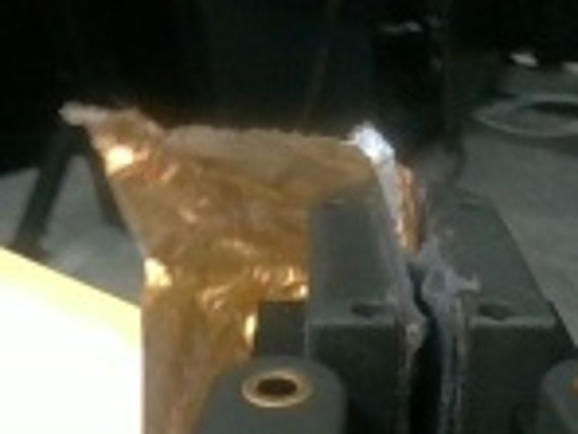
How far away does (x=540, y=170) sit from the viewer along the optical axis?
1784 mm

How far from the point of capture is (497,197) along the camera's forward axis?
1725mm

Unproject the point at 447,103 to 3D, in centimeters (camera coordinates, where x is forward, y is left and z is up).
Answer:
(163.1, -30.6, 21.8)

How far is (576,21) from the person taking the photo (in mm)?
2063

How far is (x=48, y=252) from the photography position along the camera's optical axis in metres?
1.67

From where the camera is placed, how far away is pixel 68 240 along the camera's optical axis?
67.30 inches

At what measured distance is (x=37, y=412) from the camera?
0.45m

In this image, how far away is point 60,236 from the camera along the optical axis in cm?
171.8

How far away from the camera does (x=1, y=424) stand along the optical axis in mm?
444

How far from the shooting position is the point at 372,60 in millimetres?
1635
